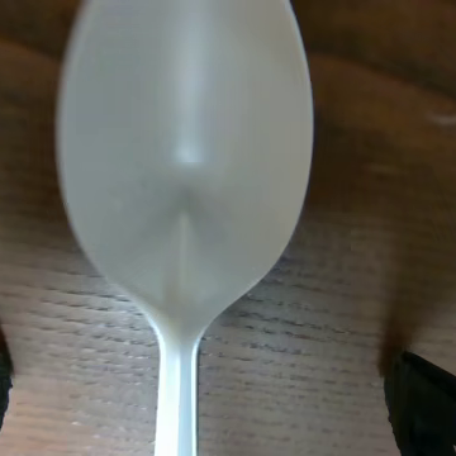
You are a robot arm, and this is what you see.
Prompt: I'm trying to aim at the white spoon at pixel (x=184, y=131) — tell me the sideways and up/down shift. (Unit: m)
Response: 0.000 meters to the left, 0.057 meters up

